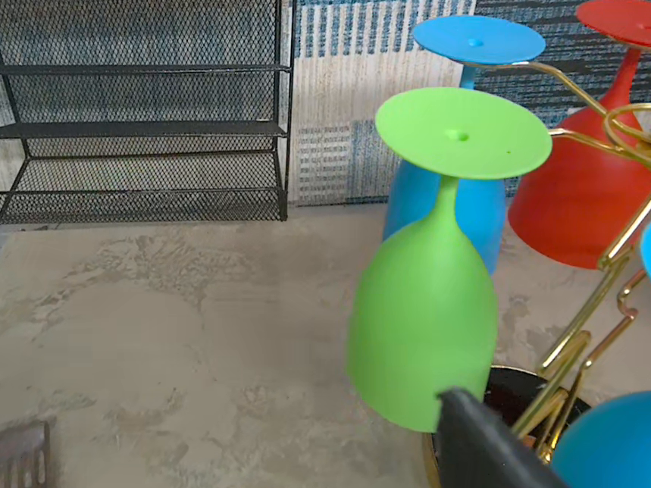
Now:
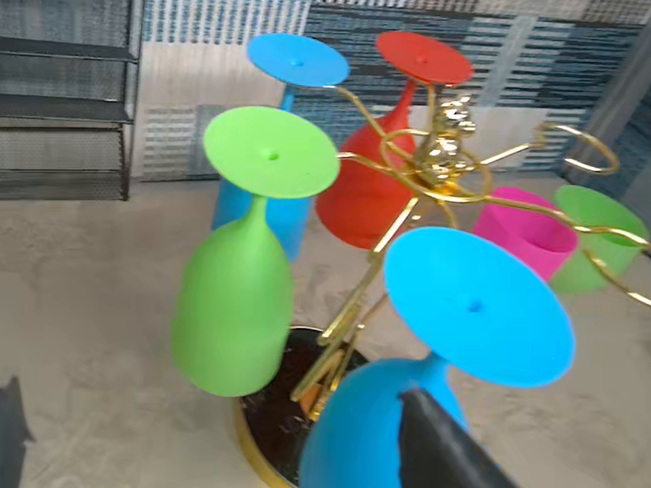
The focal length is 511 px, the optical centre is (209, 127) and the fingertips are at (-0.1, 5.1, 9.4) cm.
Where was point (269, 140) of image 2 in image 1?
[455, 120]
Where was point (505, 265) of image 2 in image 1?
out of view
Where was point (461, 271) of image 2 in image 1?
out of view
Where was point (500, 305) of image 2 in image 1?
out of view
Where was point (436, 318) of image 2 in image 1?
out of view
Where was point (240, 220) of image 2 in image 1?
[423, 220]
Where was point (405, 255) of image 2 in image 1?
out of view
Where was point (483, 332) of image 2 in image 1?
out of view
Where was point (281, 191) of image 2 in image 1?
[478, 172]
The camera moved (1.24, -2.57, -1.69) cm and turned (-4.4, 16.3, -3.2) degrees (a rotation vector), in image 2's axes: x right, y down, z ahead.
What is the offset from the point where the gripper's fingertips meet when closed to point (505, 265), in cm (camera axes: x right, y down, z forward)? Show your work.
In image 1: out of view, so can't triangulate
Estimated depth ≈ 23.3 cm
Right of the camera ≈ 13.6 cm
Down from the camera ≈ 5.9 cm
Offset = (right, down, depth) - fingertips = (13.6, 5.9, 23.3) - (-0.1, 5.1, 9.4) = (13.7, 0.8, 13.9) cm
Between the fingers? no
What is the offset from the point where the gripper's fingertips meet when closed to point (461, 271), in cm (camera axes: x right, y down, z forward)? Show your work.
In image 1: out of view, so can't triangulate
Estimated depth ≈ 22.9 cm
Right of the camera ≈ 11.4 cm
Down from the camera ≈ 6.1 cm
Offset = (right, down, depth) - fingertips = (11.4, 6.1, 22.9) - (-0.1, 5.1, 9.4) = (11.5, 1.0, 13.5) cm
Between the fingers? no
